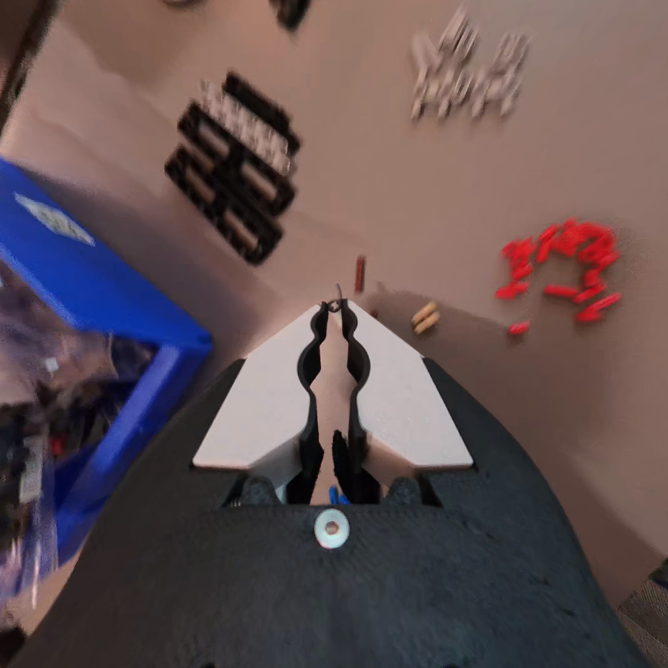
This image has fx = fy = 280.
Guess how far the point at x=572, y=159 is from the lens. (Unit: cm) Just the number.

16.2

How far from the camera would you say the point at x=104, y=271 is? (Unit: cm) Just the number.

17.8

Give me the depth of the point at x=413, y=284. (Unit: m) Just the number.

0.183

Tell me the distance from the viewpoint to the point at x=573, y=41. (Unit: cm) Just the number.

16.0

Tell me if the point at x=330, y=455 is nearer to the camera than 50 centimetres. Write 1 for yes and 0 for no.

1

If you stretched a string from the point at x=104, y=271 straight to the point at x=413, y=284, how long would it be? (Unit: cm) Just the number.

19.8

